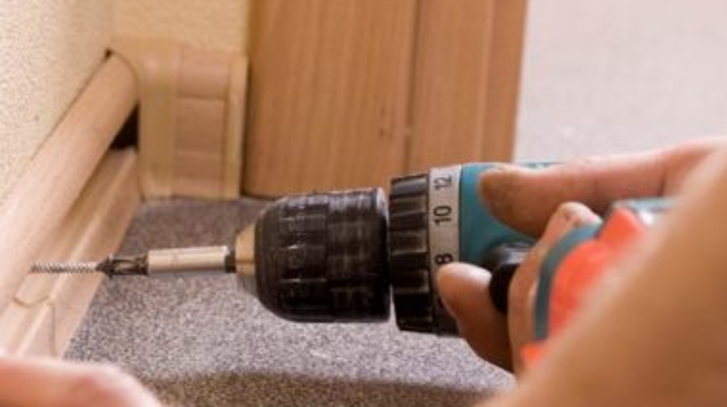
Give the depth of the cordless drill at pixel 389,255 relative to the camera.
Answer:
I'd estimate 105.3 centimeters.
